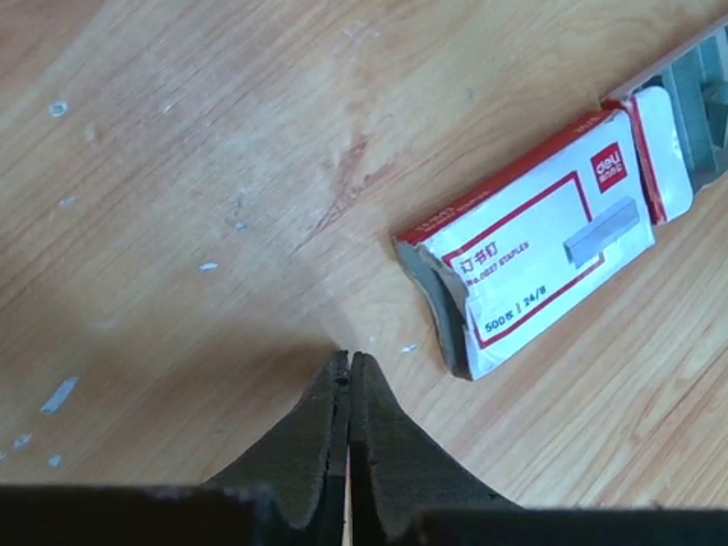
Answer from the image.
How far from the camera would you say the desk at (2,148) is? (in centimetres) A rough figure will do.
Estimated at 11 centimetres.

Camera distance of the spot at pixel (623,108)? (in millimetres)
Its depth is about 168 millimetres.

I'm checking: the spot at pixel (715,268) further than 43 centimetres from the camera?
no

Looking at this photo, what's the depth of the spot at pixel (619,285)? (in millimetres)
The camera is 193 millimetres from the spot at pixel (619,285).

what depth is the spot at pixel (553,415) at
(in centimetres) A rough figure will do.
Roughly 19 centimetres from the viewpoint.

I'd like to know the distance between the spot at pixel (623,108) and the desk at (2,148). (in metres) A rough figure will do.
Looks like 0.14 metres.

